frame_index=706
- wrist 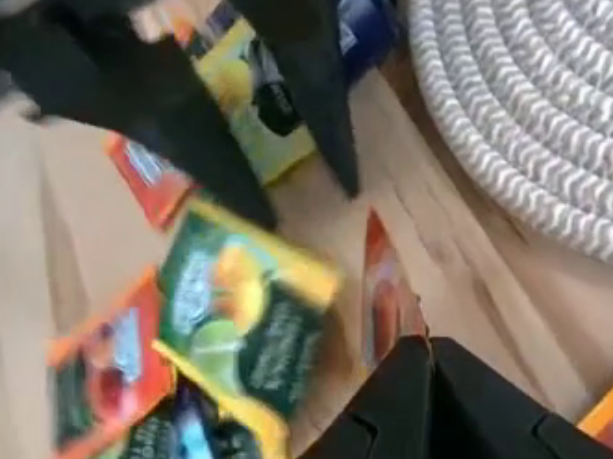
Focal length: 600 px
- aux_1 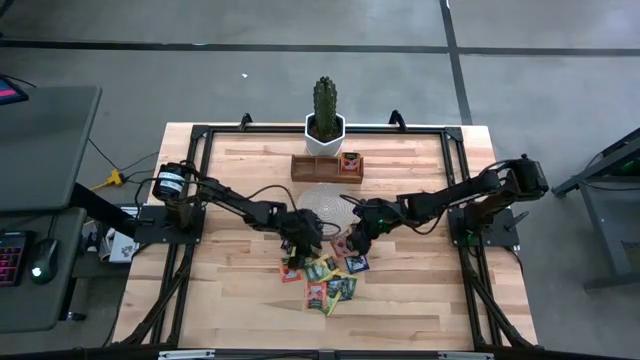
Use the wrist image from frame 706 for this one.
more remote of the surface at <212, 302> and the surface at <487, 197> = The surface at <212, 302>
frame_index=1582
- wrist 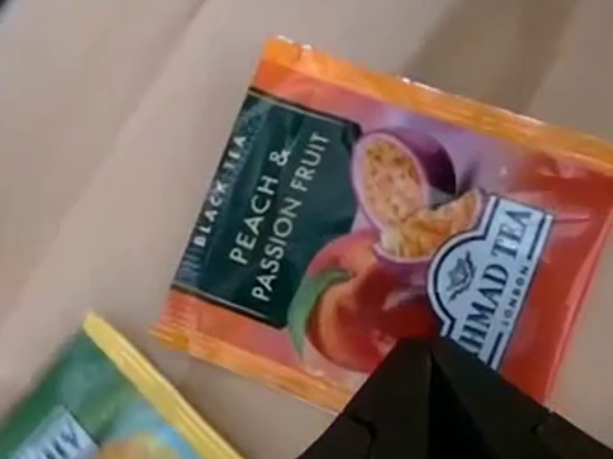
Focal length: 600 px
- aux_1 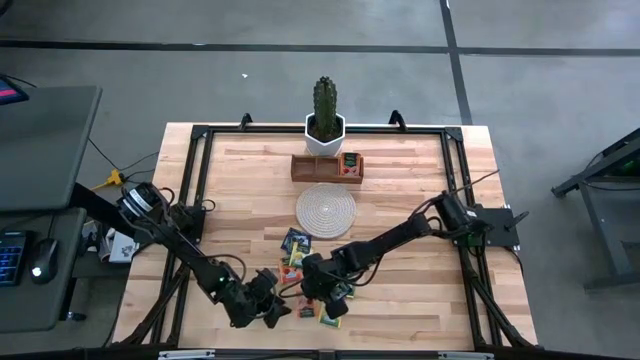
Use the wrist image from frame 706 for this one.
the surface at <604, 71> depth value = 5.9 inches
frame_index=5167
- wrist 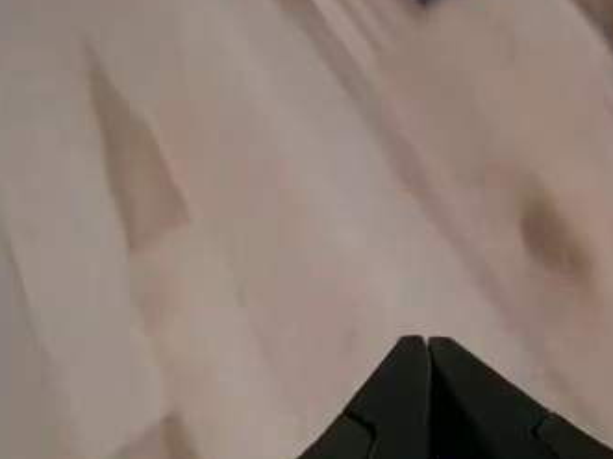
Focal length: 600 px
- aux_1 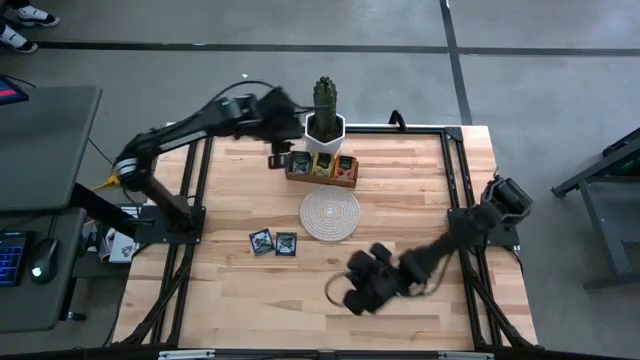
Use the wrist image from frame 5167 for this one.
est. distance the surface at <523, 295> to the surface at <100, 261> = 6.9 inches
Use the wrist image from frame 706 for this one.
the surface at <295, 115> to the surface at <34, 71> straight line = 3.3 inches
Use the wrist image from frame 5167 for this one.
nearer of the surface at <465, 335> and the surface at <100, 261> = The surface at <465, 335>
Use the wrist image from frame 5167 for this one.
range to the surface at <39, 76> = 12.6 inches
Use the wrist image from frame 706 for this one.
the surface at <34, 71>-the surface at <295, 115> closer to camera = The surface at <34, 71>
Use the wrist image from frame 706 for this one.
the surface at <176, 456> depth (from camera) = 8.9 inches
